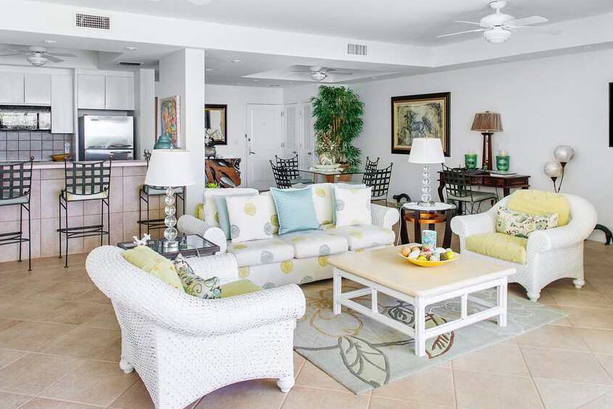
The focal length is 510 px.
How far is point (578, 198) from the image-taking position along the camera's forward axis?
4.58 meters

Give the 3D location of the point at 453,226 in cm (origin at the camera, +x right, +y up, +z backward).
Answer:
(134, -20, -477)

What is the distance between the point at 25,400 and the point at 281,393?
1.30m

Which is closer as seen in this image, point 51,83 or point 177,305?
point 177,305

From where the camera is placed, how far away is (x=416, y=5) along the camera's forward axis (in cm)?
502

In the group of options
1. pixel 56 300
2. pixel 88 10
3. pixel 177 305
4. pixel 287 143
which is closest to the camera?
pixel 177 305

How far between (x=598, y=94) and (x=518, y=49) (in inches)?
42.8

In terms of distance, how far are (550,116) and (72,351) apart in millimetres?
6278

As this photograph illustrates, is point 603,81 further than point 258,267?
Yes

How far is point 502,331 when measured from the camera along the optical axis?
3.55m

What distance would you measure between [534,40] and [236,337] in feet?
18.1

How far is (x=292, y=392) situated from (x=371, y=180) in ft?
16.1

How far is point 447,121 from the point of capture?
819 centimetres

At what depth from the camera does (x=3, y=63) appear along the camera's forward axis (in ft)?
24.0

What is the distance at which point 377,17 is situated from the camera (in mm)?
5578

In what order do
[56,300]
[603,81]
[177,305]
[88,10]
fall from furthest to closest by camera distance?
[603,81], [88,10], [56,300], [177,305]

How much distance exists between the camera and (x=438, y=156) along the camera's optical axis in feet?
17.0

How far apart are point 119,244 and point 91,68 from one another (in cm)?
527

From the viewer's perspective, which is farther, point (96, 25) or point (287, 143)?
point (287, 143)

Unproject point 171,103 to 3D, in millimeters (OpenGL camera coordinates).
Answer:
(-1664, 1239, -6238)

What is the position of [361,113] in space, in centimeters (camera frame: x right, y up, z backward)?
(103, 171, -972)

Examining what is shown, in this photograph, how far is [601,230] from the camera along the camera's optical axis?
649 centimetres

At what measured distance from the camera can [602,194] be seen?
21.1ft
